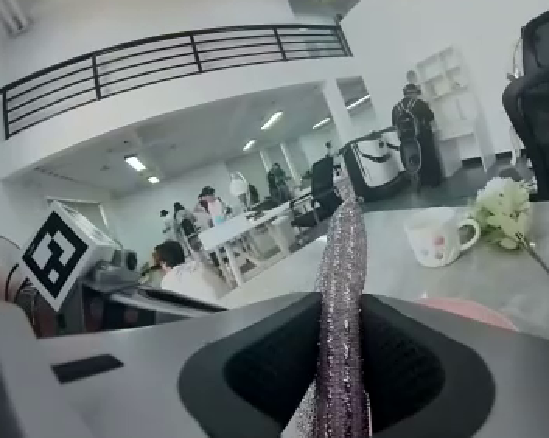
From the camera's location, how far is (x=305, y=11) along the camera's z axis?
3607 millimetres

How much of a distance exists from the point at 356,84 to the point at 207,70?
2.838 meters

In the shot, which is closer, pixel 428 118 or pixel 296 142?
pixel 428 118

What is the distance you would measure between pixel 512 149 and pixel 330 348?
12.292 feet

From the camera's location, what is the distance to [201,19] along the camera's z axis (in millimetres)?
3044

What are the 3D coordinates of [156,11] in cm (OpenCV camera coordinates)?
(-210.9, -309.4, 289.0)

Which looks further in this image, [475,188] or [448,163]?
[448,163]

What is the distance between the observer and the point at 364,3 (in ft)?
9.793

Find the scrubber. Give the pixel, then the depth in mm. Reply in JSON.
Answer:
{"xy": [344, 289], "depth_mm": 99}

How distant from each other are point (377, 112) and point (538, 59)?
4111mm

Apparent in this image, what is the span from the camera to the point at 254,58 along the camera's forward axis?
3368 millimetres

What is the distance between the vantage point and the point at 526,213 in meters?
0.269

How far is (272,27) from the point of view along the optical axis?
3.329 meters

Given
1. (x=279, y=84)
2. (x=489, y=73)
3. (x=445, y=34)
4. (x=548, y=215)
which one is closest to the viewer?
(x=548, y=215)

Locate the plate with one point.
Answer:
[473, 316]

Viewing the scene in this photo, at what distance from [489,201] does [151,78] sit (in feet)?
13.054

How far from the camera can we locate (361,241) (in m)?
0.109

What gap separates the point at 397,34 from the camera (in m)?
2.778

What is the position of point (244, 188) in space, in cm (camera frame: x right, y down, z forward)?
(-23.8, -23.7, 191.8)
